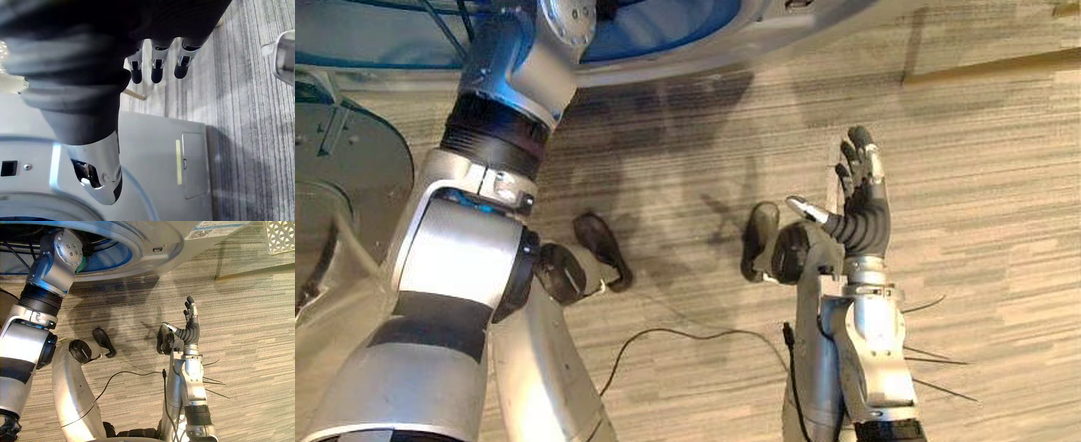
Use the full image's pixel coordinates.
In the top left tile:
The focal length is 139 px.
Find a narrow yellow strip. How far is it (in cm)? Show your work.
Pixel: (178, 162)
Opposite edges: (177, 139), (180, 184)
Size in the image = sqrt((180 - 177)^2 + (184 - 139)^2) = 45 px
Actual size: about 9.6 cm
Distance from the camera = focal length * actual size / size in the image = 139 * 9.6 / 45 = 29.7 cm
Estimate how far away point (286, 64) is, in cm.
14.8
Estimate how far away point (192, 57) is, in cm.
12.8
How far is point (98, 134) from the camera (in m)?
0.064
